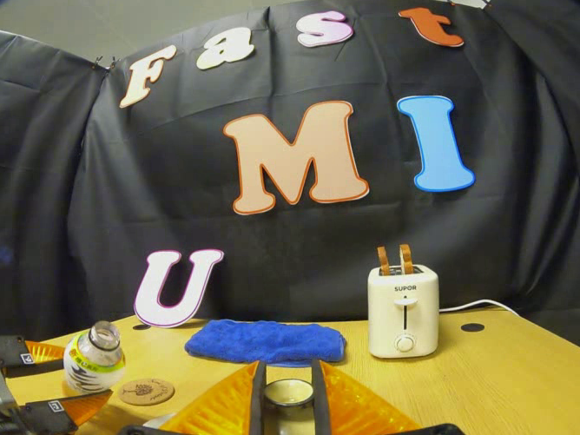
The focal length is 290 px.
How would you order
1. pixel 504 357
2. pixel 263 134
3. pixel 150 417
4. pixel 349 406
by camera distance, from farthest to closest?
pixel 263 134
pixel 504 357
pixel 150 417
pixel 349 406

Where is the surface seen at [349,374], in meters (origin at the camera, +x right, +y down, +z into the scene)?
(0.100, 0.294, 0.387)

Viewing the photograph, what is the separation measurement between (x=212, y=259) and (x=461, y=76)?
1.01 metres

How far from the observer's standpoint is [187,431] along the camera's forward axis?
63 millimetres

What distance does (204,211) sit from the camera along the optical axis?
83.2 centimetres

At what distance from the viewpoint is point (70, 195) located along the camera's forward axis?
100.0 centimetres

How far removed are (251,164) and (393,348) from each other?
650mm

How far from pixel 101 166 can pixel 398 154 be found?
1.15m

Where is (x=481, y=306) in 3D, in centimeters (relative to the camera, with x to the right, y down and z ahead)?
(51.7, 25.9, 58.3)

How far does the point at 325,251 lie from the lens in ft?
2.39

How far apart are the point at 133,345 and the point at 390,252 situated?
707 millimetres

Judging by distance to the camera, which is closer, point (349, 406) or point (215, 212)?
point (349, 406)

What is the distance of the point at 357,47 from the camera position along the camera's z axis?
76.0 centimetres

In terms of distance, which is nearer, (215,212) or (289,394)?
(289,394)

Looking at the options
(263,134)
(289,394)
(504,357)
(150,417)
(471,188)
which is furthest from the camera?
(263,134)

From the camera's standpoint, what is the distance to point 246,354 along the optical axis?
18.73 inches

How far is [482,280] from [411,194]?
32.5 cm

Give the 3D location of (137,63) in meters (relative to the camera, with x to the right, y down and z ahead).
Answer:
(-0.767, -0.914, 1.062)

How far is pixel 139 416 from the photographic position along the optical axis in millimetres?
251

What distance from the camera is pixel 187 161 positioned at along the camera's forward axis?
2.839ft

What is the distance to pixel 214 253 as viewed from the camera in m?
0.81

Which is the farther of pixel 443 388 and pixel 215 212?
pixel 215 212

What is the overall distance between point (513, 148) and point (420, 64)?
0.41m
